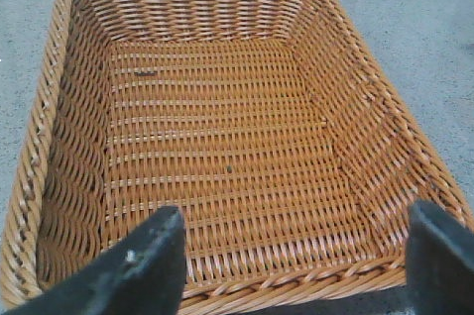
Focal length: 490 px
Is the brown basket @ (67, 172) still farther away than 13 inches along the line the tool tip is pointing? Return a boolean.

false

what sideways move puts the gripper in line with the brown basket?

Lining my fingers up with the brown basket takes a sideways move of 5.1 inches to the left.

